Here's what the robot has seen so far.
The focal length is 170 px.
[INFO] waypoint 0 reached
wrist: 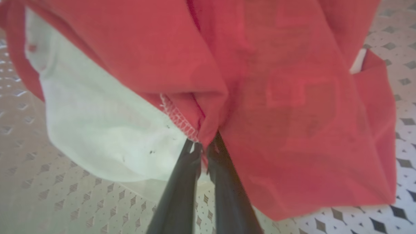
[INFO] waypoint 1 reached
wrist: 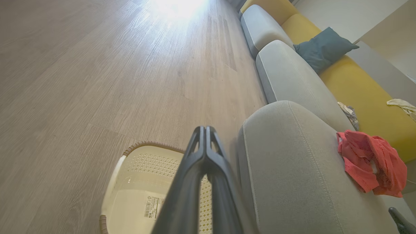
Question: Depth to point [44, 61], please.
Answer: 0.518 meters

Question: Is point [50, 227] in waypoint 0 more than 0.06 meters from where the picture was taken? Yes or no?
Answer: yes

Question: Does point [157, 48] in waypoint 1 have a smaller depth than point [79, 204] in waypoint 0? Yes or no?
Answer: no

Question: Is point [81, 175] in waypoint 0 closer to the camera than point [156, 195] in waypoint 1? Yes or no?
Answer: yes

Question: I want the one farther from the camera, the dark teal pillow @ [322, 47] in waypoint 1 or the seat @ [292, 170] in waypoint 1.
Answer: the dark teal pillow

